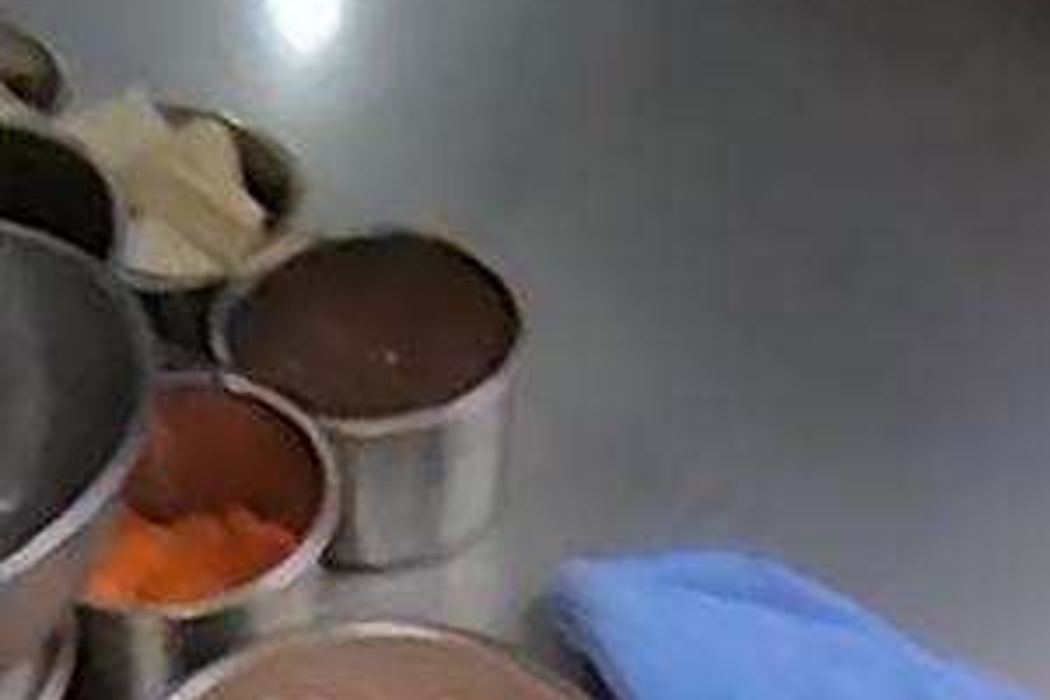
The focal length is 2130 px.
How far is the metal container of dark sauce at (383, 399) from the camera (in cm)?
84.1
